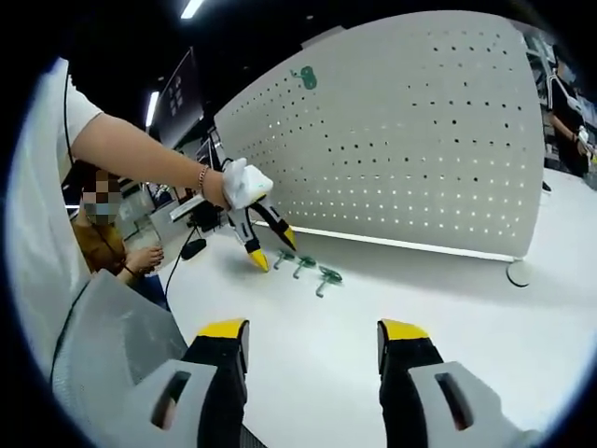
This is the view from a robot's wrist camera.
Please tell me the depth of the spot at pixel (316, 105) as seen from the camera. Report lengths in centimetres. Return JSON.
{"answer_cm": 28.4}
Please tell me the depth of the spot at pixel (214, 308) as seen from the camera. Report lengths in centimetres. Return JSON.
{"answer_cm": 30.4}
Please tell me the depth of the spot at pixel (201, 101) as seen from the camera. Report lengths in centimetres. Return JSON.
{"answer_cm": 52.9}
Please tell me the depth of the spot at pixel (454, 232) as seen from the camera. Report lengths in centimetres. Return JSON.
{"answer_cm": 24.6}
